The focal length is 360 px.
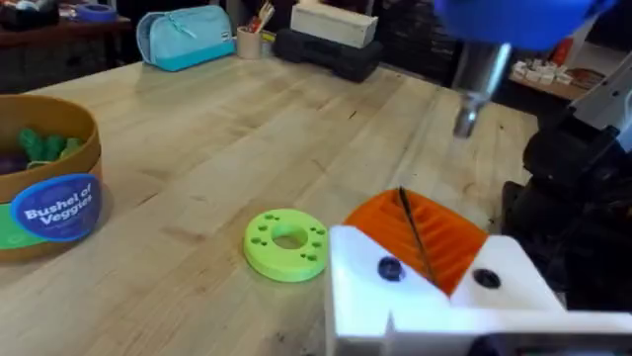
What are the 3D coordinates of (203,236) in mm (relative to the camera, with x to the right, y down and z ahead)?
(-114, 57, 375)

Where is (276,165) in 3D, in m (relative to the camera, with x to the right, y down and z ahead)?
(-0.050, -0.022, 0.502)

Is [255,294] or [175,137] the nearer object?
[255,294]

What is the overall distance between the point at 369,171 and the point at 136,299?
0.339 metres

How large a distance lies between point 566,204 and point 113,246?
488 millimetres

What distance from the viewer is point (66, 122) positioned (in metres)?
0.379

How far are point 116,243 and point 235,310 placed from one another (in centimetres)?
13.9

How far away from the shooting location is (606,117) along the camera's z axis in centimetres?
37.0

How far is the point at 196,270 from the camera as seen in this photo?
341mm

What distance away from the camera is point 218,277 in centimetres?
33.8

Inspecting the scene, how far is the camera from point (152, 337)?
0.927 ft

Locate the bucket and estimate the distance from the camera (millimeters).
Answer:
(49, 188), 296 millimeters

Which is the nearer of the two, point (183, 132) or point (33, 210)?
point (33, 210)

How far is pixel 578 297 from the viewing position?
0.404 m

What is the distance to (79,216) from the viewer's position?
0.327m

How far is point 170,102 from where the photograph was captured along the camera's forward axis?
1.973 feet

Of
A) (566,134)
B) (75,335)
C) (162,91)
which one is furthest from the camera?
(162,91)

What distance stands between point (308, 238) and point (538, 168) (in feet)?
0.912
